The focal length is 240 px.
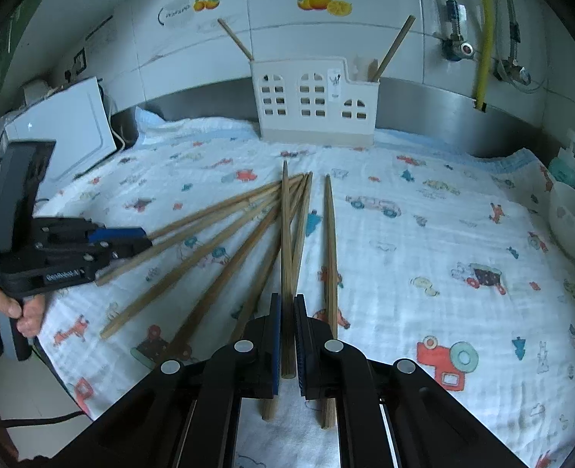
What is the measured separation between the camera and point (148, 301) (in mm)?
150

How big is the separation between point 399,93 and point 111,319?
50.8 cm

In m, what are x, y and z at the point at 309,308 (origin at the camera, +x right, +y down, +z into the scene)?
(0.014, 0.047, 0.143)

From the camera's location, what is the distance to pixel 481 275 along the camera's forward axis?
0.468 ft

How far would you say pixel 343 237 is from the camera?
0.617 feet

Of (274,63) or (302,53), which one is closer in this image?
(274,63)

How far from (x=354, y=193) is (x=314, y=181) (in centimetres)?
4.9

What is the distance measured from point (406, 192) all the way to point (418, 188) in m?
0.023

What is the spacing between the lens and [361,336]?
124mm

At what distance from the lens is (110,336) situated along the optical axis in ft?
0.410

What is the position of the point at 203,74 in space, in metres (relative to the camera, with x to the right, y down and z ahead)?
(-0.185, -0.359, 0.414)

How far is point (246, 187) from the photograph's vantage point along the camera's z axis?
0.854ft

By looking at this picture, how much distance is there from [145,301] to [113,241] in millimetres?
62

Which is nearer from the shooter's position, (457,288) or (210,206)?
(457,288)

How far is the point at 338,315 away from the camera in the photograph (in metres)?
0.137

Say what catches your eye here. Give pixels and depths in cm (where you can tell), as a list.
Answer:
- white appliance [74, 142]
- single stick [285, 249]: 16.8 cm
- rack [315, 103]: 30.8 cm

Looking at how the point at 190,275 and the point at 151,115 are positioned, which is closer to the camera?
the point at 190,275

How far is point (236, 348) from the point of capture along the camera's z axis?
2.82 inches
